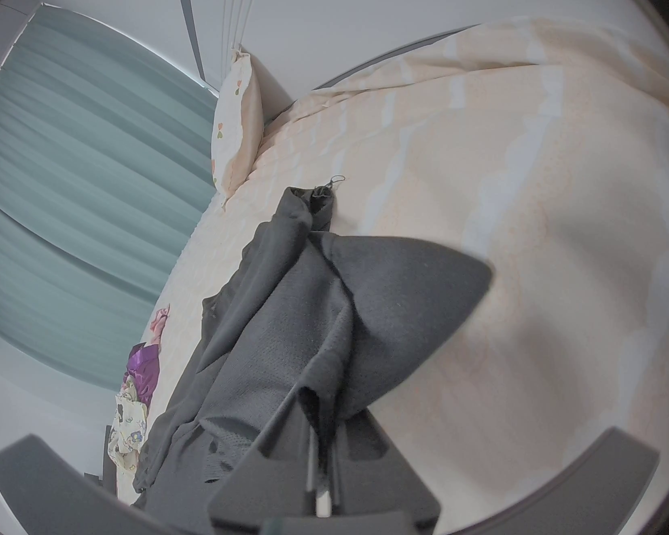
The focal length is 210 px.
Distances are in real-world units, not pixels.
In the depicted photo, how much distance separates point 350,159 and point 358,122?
0.292 ft

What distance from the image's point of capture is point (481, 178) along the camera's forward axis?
8.5cm

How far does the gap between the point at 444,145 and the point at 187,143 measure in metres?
1.616

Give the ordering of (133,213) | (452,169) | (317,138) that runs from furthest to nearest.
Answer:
(133,213)
(317,138)
(452,169)

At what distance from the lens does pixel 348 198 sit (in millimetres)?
160

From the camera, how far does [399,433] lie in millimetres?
67

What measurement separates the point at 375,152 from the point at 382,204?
5.7 cm

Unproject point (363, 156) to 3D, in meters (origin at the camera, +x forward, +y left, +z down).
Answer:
(0.167, -0.026, -0.095)

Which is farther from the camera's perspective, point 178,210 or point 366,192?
point 178,210

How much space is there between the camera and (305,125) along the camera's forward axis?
39.6 centimetres

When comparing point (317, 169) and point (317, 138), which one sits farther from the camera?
point (317, 138)

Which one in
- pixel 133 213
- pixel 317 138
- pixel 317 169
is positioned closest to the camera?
pixel 317 169

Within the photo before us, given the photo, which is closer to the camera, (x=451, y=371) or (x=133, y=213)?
(x=451, y=371)

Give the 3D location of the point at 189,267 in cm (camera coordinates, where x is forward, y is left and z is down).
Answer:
(54.3, 43.4, -0.2)

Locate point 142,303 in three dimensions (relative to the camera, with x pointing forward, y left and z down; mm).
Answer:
(1316, 1604, 302)

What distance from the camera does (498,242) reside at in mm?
72

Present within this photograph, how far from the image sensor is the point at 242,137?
17.58 inches

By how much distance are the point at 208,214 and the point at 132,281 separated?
1209 mm

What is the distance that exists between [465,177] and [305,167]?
0.674 feet

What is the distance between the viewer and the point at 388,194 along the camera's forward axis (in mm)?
131

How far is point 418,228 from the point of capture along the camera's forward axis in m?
0.106

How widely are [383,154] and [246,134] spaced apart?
1.574 feet

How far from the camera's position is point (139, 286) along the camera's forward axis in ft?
4.147
